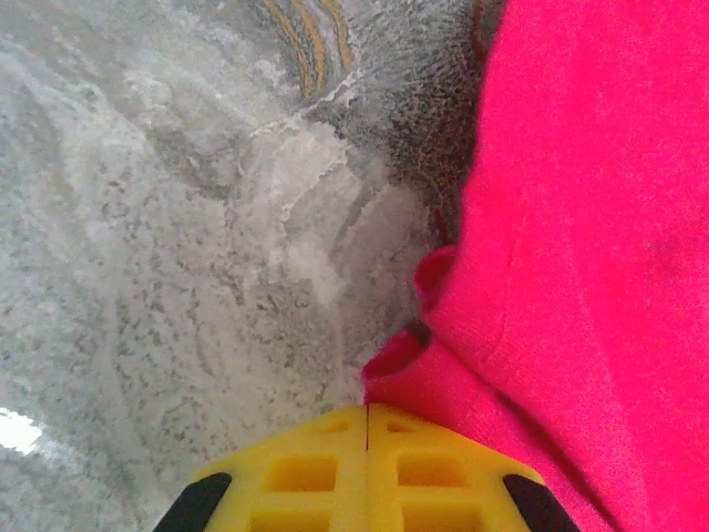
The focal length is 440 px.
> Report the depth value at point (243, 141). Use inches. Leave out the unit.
3.1
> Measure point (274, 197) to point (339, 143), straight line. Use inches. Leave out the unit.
0.7
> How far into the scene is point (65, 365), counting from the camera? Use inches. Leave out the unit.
3.0
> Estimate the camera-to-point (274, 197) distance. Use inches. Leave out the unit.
3.3
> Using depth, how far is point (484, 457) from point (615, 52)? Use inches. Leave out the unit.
3.7
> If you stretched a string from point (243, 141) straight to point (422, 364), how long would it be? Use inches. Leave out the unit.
2.1
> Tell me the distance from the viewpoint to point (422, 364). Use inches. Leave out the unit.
3.3
